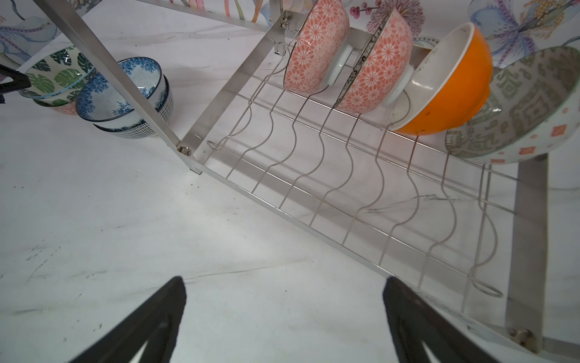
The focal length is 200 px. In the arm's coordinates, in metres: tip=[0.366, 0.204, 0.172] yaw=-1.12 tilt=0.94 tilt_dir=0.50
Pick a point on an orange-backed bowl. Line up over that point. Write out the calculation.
Orange-backed bowl: at (448, 87)
Where the gripper would land: (291, 287)
Error right in the picture ≈ 0.148 m
Error up in the picture ≈ 0.155 m
Picture right, in the arm's axes = (cos(yaw), sin(yaw)) = (cos(-1.12), sin(-1.12)) = (0.436, -0.900)
Picture up, in the arm's axes = (-sin(yaw), cos(yaw)) = (0.900, 0.436)
Move = error right × picture right + error up × picture up = 0.148 × (0.436, -0.900) + 0.155 × (0.900, 0.436) = (0.204, -0.066) m
New position = tip + move = (0.366, 0.204) + (0.204, -0.066) = (0.570, 0.138) m
Distance to move = √(0.204² + (-0.066)²) = 0.214 m
Lined up before moving (within 0.02 m)? 0.214 ≥ 0.02, so no
